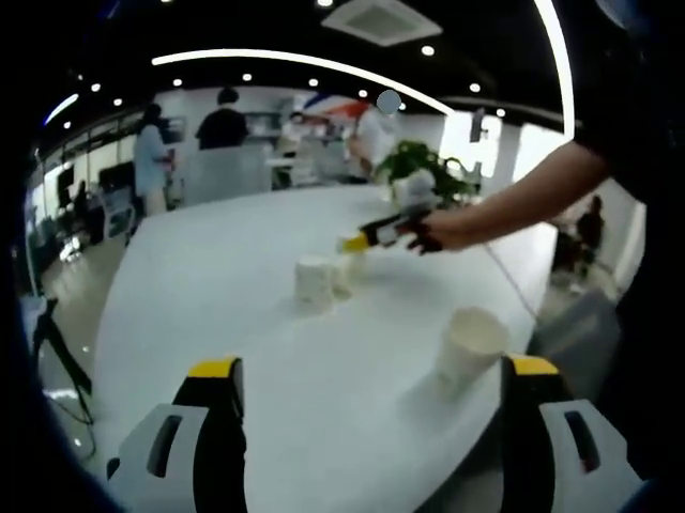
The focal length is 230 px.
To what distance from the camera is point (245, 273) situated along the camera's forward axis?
419mm

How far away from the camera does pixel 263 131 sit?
3.823 meters

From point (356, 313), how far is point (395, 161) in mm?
662

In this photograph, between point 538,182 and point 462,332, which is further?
point 538,182

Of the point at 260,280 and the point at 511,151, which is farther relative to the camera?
the point at 511,151

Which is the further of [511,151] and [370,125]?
[511,151]

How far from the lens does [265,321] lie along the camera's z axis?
1.042 feet

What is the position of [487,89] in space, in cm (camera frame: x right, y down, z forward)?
(251.4, -361.1, 318.8)

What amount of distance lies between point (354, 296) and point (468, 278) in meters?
0.281

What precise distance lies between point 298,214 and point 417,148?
53.5 centimetres

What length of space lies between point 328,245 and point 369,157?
107.6 cm

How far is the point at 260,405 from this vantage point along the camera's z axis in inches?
7.77

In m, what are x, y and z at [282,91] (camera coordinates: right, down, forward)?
(-1.842, -3.749, 3.674)

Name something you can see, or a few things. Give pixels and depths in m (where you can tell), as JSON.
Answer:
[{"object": "potted plant", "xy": [423, 166]}, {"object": "upside-down cup", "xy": [315, 282], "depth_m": 0.327}]

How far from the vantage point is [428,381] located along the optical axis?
0.257 m

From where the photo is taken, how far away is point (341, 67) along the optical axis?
114.62 inches

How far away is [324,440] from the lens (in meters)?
0.176

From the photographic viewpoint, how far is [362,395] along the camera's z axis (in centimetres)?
23.3
